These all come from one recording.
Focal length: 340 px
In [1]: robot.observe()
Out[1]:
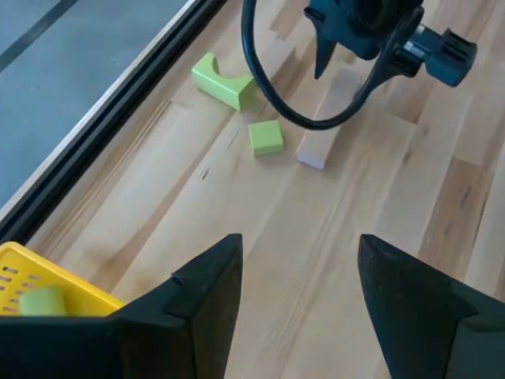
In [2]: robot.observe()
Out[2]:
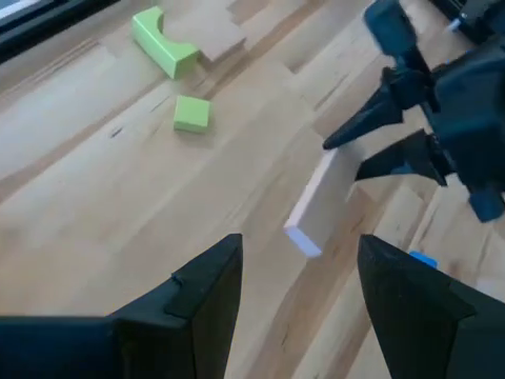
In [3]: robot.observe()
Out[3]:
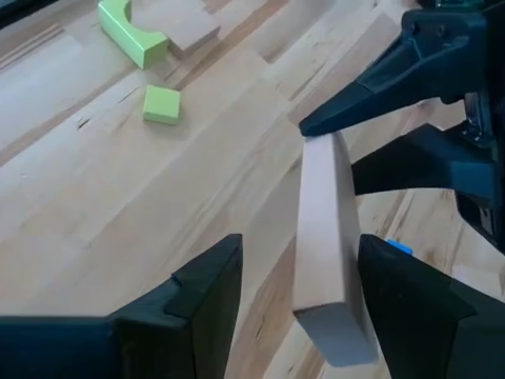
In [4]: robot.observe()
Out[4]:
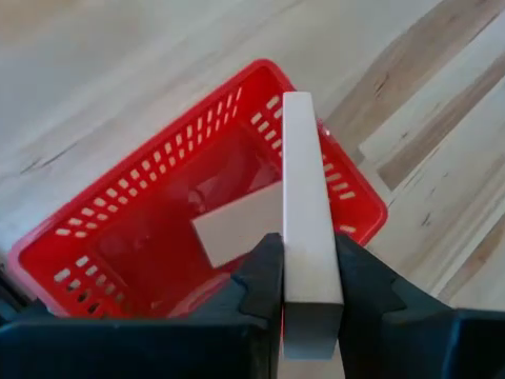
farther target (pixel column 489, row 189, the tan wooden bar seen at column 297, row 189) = pixel column 489, row 189
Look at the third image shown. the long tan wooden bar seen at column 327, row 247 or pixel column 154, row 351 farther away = the long tan wooden bar seen at column 327, row 247
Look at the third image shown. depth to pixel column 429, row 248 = 39.0 centimetres
